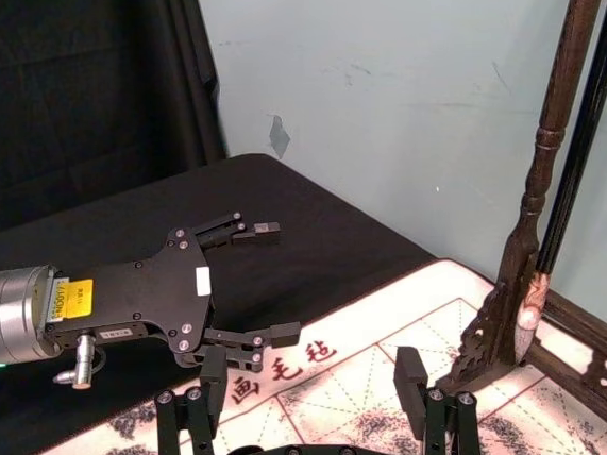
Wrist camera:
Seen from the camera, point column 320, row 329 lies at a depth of 38.9 centimeters.
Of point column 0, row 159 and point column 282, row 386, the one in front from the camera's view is point column 282, row 386.
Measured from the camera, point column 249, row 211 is 58.1 centimeters away.
